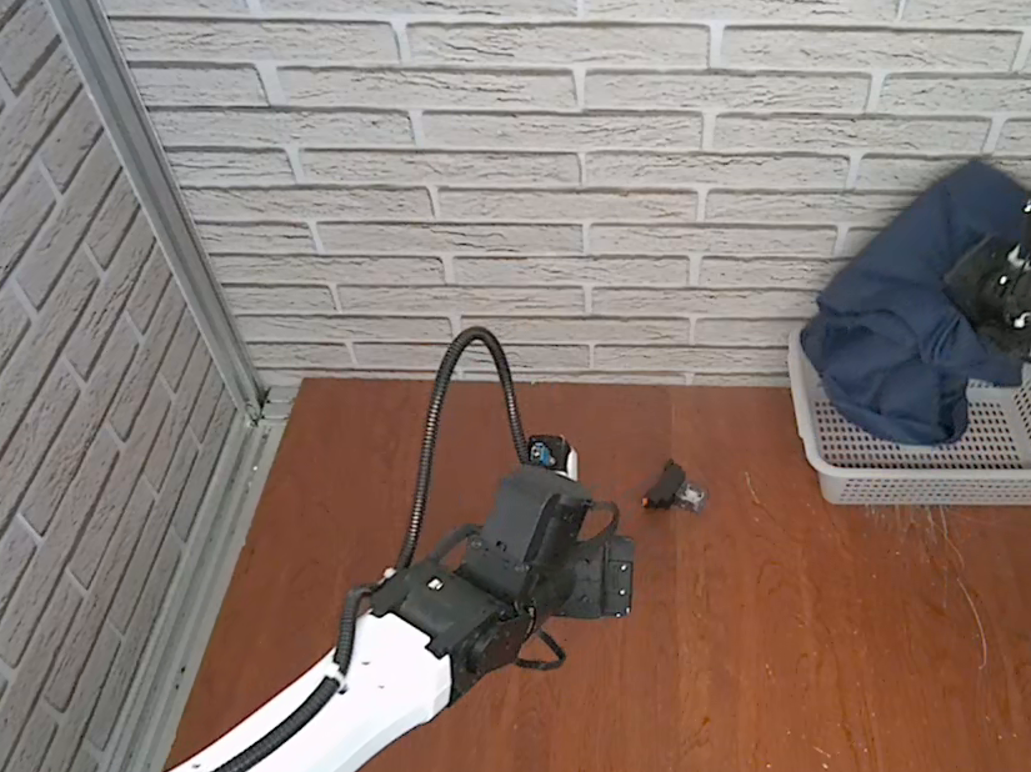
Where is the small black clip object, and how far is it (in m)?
(671, 490), 1.123 m
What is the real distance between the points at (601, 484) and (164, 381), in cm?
53.1
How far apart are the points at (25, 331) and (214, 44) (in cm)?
34.7
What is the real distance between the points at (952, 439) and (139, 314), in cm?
91.5
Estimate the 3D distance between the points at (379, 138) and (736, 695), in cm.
72.3
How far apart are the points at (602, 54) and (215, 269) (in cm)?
54.9
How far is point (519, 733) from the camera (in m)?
0.93
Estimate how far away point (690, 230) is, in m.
1.09
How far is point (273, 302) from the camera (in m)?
1.17
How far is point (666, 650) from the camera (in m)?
0.99
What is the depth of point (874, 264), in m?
1.08
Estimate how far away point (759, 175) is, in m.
1.04
